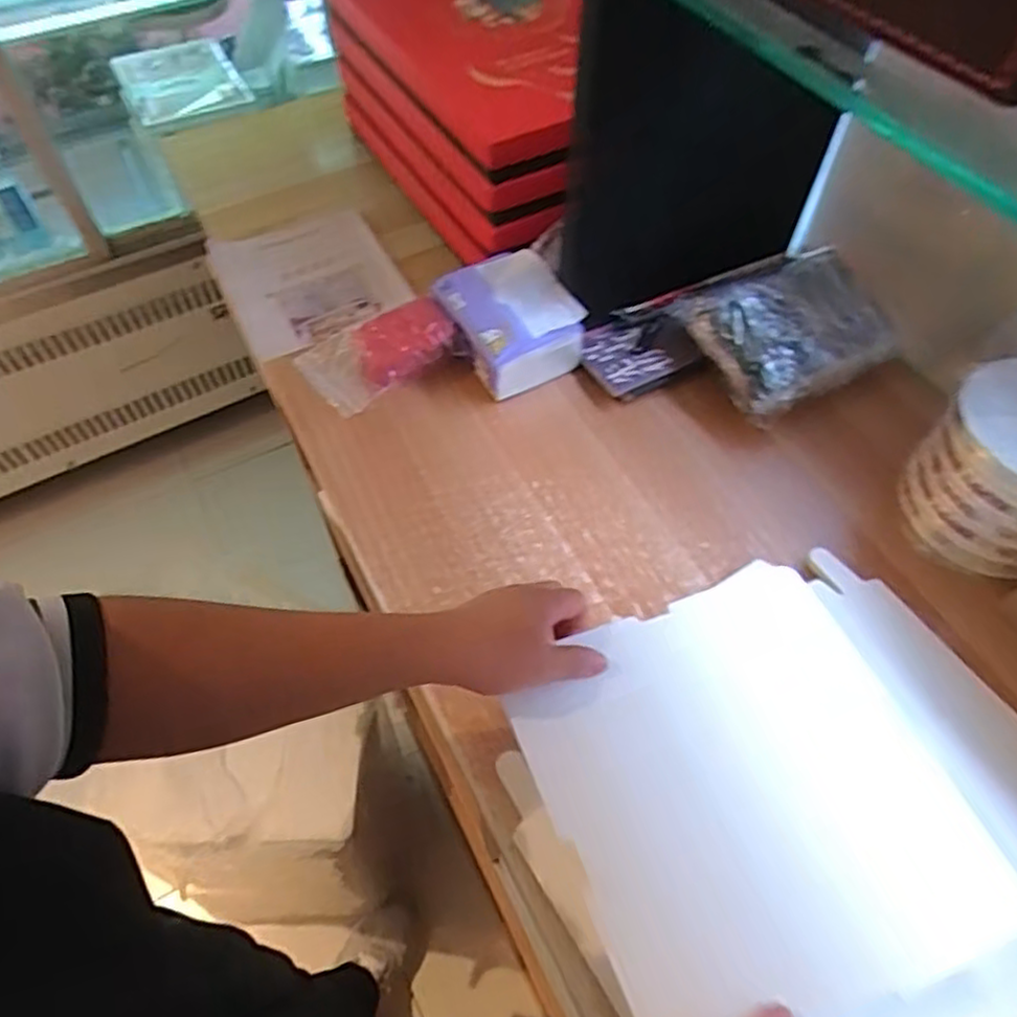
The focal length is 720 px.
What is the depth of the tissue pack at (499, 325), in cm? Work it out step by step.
Edges: (484, 260), (553, 380)
Real size ≈ 14.1 cm
Apparent size = √((553 − 484)² + (380 − 260)²) = 138 px
Distance from the camera = focal length × real size / apparent size = 720 × 14.1 / 138 = 73.6 cm
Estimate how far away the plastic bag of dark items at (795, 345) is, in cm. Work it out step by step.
Edges: (711, 360), (864, 287)
Real size ≈ 17.4 cm
Apparent size = √((864 − 711)² + (360 − 287)²) = 170 px
Distance from the camera = focal length × real size / apparent size = 720 × 17.4 / 170 = 73.7 cm
